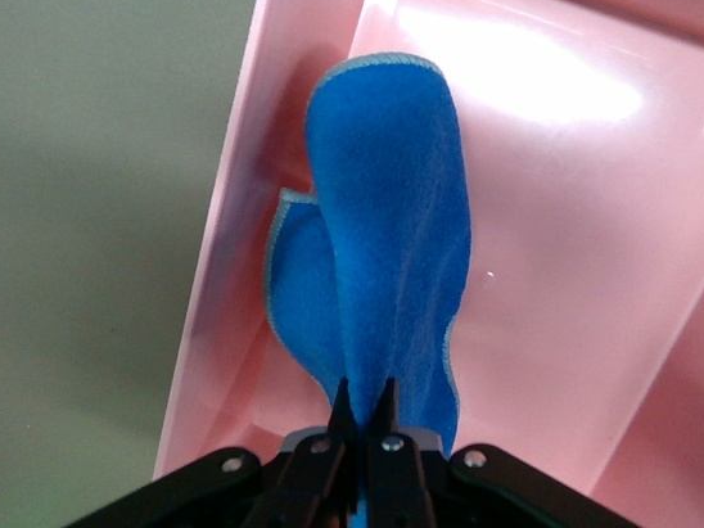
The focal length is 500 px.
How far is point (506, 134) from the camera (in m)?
0.263
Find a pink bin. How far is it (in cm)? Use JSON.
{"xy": [621, 52], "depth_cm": 24.8}
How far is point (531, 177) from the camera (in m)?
0.268
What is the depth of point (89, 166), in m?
0.295
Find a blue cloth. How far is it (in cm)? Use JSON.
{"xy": [366, 257], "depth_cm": 15.5}
